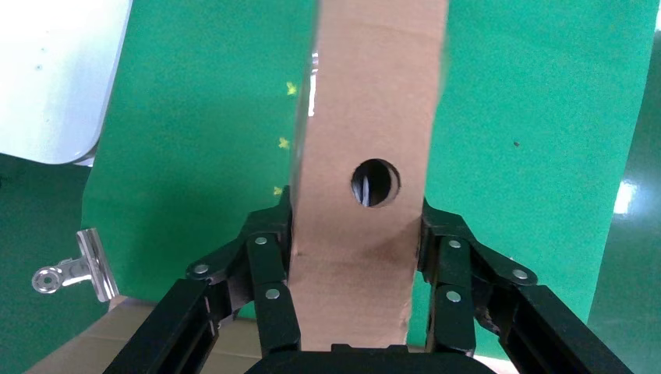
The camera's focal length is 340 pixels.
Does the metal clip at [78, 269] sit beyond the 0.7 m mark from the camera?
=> No.
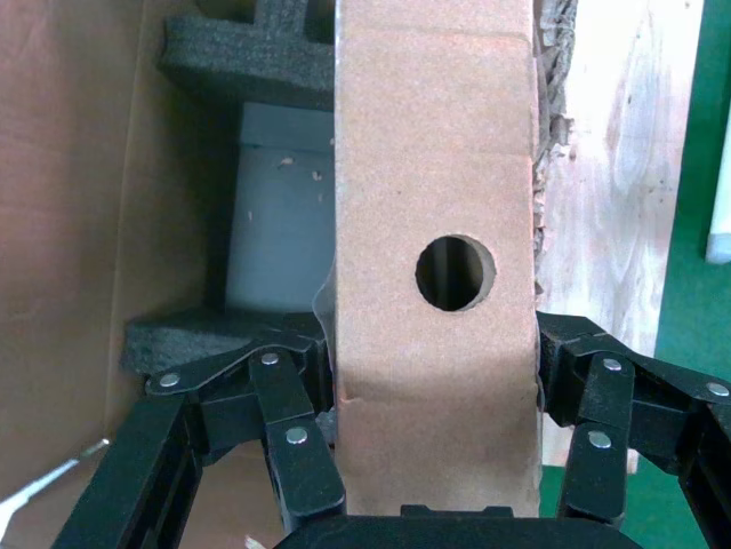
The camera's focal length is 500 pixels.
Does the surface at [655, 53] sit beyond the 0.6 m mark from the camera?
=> Yes.
